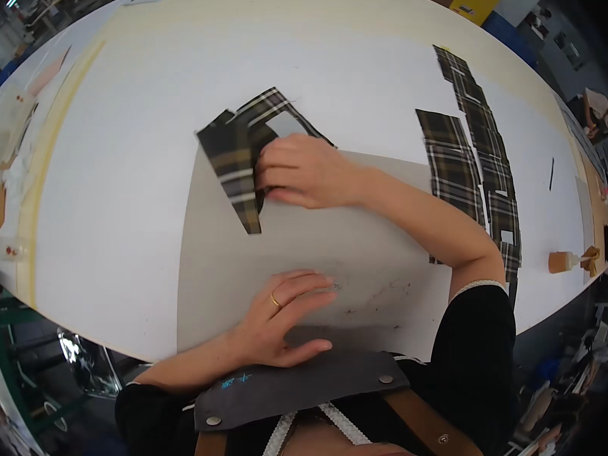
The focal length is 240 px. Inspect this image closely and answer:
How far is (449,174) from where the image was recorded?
15.41 inches

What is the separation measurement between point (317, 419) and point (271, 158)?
282mm

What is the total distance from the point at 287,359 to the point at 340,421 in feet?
0.29

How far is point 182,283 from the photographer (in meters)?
0.31

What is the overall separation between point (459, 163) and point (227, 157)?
1.460 feet

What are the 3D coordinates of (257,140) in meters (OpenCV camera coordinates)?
(-0.065, -0.123, 0.310)

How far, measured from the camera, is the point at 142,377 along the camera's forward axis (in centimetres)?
23.2

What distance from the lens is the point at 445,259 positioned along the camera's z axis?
28.6 cm

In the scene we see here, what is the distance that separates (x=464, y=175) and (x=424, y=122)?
0.14m

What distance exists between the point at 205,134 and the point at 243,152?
2.69 inches

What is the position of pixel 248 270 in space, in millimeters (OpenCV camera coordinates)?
(-76, 58, 316)

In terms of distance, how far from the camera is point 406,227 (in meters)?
0.28

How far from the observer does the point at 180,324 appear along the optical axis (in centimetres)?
30.3

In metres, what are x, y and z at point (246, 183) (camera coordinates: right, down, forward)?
(-0.062, -0.049, 0.248)

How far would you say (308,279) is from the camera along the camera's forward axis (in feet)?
0.76

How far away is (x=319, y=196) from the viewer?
0.27 m

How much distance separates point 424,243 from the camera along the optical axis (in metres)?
0.29
